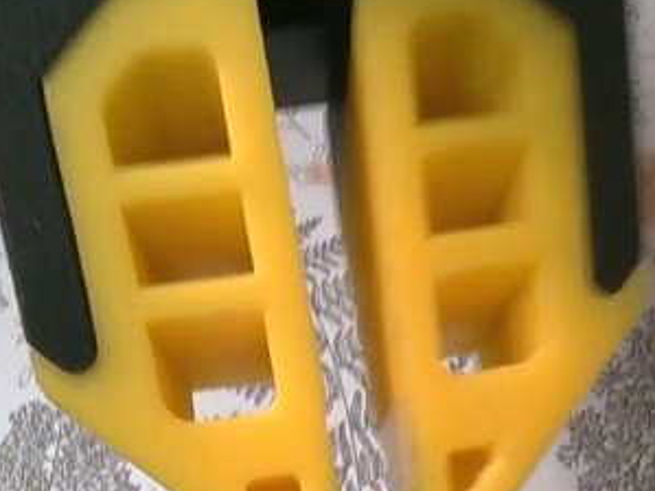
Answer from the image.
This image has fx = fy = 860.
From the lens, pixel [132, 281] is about 8.3 cm away.
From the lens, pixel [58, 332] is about 8.2 cm away.
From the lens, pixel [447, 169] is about 8.8 cm away.
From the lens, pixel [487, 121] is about 8.7 cm away.
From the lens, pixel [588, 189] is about 8.7 cm away.
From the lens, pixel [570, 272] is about 8.8 cm away.
